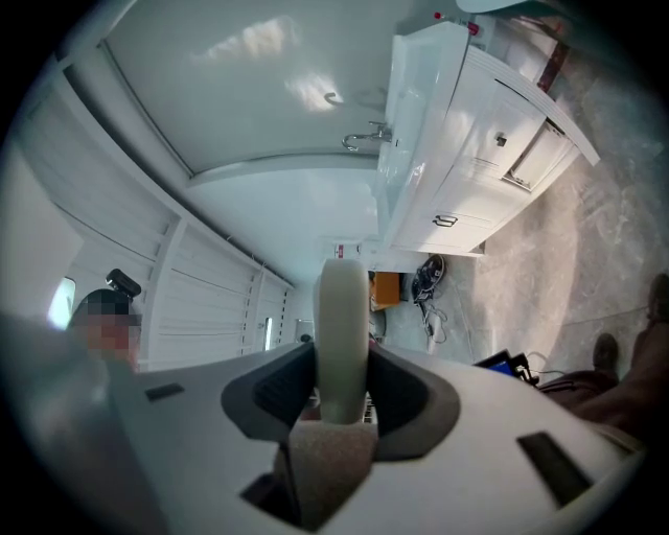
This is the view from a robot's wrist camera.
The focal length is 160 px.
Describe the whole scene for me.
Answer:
A fisheye view shows a gripper with dark jaws holding a pale, rounded block. Beyond it are a white cabinet with a chrome tap, a large mirror, and a grey floor with an orange-brown box and some cables. Part of a person in dark trousers shows at the right, and a person with a blurred face appears at the left.
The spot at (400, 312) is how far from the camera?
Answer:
2.53 m
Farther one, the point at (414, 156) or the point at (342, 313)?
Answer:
the point at (414, 156)
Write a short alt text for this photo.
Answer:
A gripper holds a pale, rounded object in front of a white vanity cabinet with a chrome tap and a large mirror.
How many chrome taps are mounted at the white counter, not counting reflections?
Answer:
One tap.
